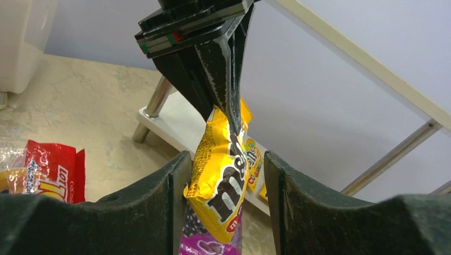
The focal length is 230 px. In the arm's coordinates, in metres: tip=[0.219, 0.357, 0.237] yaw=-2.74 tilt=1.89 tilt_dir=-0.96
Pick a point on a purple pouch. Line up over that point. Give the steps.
Purple pouch: pixel (199, 244)
Where the gripper would land: (225, 156)
Gap right in the picture ≈ 0.068 m, ignoring height (the point only appears left of the landing spot because of the viewpoint)
Gap up in the picture ≈ 0.067 m, ignoring height (the point only appears below the landing spot because of the viewpoint)
Picture right, in the arm's axes = (cos(yaw), sin(yaw)) = (cos(-2.74), sin(-2.74)) = (-0.920, -0.391)
Picture up, in the arm's axes = (-sin(yaw), cos(yaw)) = (0.391, -0.920)
Move = gap right * picture right + gap up * picture up = 0.068 * (-0.920, -0.391) + 0.067 * (0.391, -0.920) = (-0.036, -0.088) m
Goal = tip + move = (0.219, 0.357) + (-0.036, -0.088) = (0.183, 0.269) m
Distance to move = sqrt((-0.036)^2 + (-0.088)^2) = 0.095 m
Lined up to begin with (within 0.02 m)? 0.095 >= 0.02, so no
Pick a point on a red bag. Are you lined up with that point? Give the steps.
Red bag: pixel (44, 172)
Where the gripper would land: (225, 156)
Gap right in the picture ≈ -0.123 m
Gap up in the picture ≈ 0.052 m, ignoring height (the point only appears below the landing spot because of the viewpoint)
Picture right, in the arm's axes = (cos(yaw), sin(yaw)) = (cos(-2.74), sin(-2.74)) = (-0.920, -0.391)
Picture up, in the arm's axes = (-sin(yaw), cos(yaw)) = (0.391, -0.920)
Move = gap right * picture right + gap up * picture up = -0.123 * (-0.920, -0.391) + 0.052 * (0.391, -0.920) = (0.133, 0.000) m
Goal = tip + move = (0.219, 0.357) + (0.133, 0.000) = (0.352, 0.357) m
Distance to move = sqrt(0.133^2 + 0.000^2) = 0.133 m
Lined up (within 0.02 m)? 0.133 >= 0.02, so no
